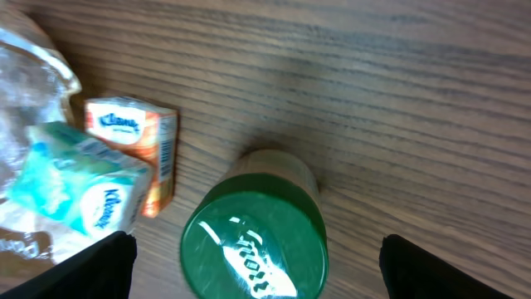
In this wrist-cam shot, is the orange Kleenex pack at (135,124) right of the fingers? No.
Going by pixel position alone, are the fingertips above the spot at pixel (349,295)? Yes.
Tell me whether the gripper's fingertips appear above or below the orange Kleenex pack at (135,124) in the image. Below.
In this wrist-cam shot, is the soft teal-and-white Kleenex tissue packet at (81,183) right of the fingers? No.
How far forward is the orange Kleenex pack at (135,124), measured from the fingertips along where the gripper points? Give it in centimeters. 9.1 cm.
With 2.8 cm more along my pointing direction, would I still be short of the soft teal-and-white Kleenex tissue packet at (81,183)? Yes.
